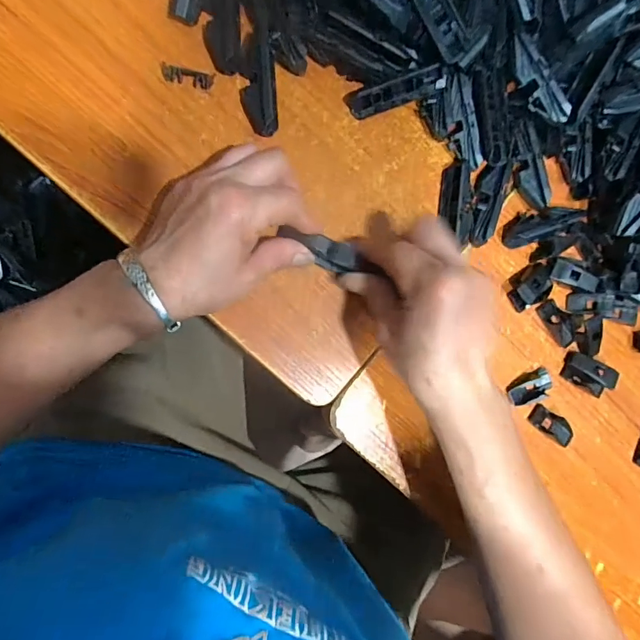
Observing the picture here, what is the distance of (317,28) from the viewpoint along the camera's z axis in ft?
1.064

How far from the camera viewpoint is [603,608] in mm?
270

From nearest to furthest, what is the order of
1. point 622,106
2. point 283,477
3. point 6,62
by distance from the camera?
point 6,62 < point 622,106 < point 283,477

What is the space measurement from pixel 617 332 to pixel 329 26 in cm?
35.5

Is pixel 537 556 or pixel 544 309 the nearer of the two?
pixel 537 556

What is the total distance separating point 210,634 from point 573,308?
36.0 centimetres

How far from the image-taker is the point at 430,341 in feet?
0.884

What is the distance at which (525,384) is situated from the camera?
0.373 meters

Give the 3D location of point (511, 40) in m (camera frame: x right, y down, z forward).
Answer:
(0.147, -0.215, 0.341)

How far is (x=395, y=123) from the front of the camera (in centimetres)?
35.6

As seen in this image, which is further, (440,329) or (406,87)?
(406,87)

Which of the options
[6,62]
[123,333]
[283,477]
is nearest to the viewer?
[123,333]

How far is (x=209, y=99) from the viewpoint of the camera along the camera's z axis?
1.072 ft

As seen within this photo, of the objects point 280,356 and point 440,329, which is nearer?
point 440,329

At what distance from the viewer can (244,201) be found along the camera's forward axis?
258 mm

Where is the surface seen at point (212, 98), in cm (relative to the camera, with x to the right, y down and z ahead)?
(-8.0, -16.4, 32.8)

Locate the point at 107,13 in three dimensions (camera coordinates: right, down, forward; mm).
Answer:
(-151, -217, 314)

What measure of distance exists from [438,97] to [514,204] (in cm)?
10.8

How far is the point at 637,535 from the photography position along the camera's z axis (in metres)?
0.400

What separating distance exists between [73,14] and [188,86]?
90 millimetres

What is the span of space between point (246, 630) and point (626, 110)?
1.461ft

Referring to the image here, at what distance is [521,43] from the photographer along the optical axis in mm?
338

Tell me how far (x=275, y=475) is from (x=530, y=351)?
0.854ft
